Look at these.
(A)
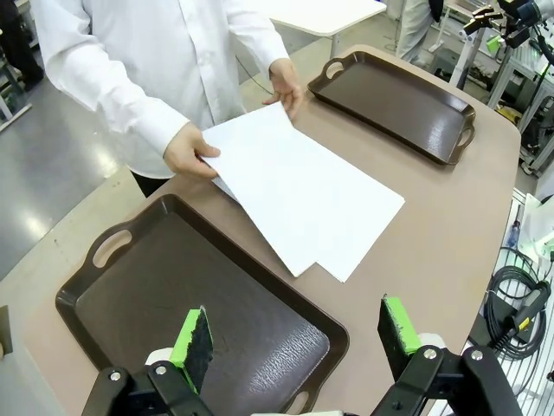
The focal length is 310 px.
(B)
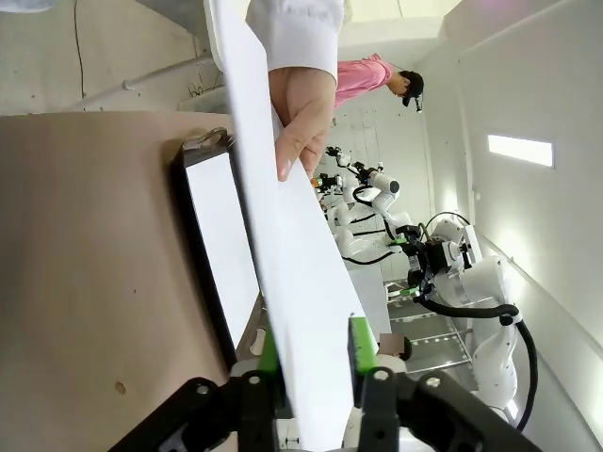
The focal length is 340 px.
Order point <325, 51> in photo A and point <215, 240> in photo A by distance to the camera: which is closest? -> Point <215, 240> in photo A.
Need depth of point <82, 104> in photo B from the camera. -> 47.5in.
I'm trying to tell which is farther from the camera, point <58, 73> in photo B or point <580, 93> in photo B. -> Point <580, 93> in photo B.
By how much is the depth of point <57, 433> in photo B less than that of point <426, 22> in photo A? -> 73.3in.
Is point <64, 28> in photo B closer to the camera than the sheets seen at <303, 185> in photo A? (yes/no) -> No.
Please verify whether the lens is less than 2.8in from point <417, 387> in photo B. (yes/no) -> No.
